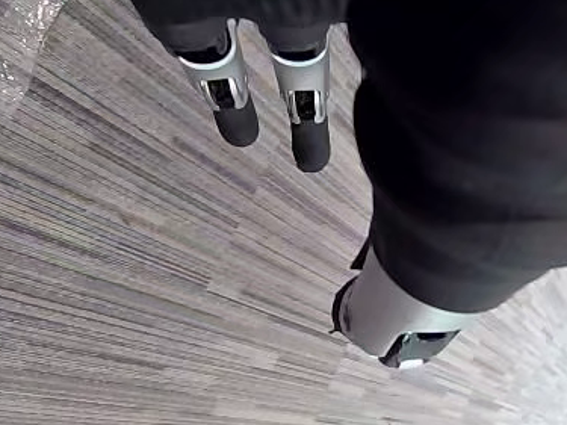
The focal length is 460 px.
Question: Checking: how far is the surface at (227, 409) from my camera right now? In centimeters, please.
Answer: 90.0cm.

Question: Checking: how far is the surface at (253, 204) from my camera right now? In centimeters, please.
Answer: 84.4cm.

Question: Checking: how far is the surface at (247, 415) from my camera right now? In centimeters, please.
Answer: 93.7cm.

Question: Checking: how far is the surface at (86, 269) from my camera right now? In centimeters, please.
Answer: 68.9cm.

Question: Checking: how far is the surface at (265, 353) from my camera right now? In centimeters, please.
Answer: 93.6cm.

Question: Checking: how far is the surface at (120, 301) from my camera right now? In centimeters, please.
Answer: 72.6cm.

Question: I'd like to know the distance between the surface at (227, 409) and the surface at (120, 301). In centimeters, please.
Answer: 32.7cm.

